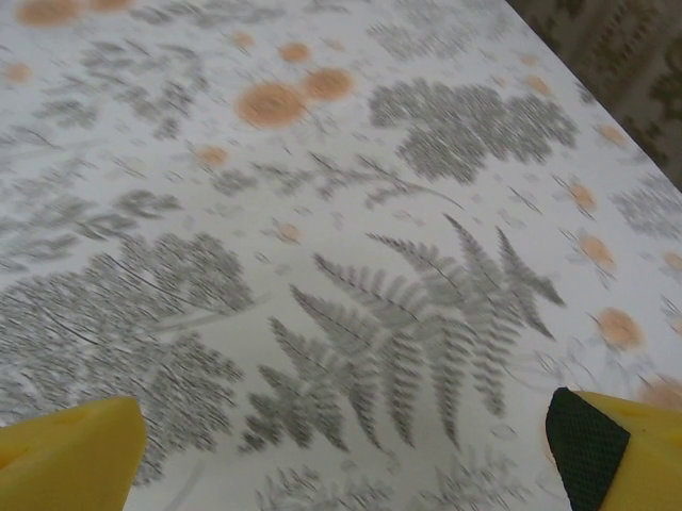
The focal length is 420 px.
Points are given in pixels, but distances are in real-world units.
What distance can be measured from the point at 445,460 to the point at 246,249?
12.5 cm

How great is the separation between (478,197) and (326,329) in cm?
11.3

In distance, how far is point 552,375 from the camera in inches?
7.02

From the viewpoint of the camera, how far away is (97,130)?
23.1 centimetres

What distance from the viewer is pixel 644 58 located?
29.3 centimetres

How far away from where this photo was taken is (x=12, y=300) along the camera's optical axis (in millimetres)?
178

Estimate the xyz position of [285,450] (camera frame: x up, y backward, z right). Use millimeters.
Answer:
(-74, -156, -22)

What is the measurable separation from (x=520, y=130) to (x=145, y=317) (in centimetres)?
23.6

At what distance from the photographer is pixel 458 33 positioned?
307mm

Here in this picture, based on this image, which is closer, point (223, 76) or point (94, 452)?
point (94, 452)

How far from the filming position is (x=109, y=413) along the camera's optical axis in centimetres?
8.1

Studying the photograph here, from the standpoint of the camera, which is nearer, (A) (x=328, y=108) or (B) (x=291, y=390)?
(B) (x=291, y=390)

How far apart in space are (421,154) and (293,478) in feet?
0.583

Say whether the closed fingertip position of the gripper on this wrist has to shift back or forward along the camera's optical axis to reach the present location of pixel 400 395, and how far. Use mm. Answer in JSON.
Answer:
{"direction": "forward", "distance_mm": 76}

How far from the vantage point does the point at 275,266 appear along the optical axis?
196 mm

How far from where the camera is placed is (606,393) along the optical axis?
0.576 feet

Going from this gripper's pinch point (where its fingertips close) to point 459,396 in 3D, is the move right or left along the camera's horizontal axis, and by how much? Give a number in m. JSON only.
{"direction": "right", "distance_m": 0.046}

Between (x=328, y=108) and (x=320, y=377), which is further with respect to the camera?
(x=328, y=108)

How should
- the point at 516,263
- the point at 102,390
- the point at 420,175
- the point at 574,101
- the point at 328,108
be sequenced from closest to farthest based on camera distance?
the point at 102,390
the point at 516,263
the point at 420,175
the point at 328,108
the point at 574,101

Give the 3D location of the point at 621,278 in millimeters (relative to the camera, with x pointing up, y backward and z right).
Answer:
(-12, -207, 139)

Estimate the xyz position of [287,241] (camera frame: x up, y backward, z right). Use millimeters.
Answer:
(7, -204, -28)

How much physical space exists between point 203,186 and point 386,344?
124 mm

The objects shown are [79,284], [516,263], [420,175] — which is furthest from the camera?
[420,175]

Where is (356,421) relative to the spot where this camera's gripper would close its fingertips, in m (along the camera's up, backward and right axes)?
(-0.030, -0.070, 0.004)

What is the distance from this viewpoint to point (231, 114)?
0.805 ft

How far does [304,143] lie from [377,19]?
0.141 meters

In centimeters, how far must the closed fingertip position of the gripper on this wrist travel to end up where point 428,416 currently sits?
8.5
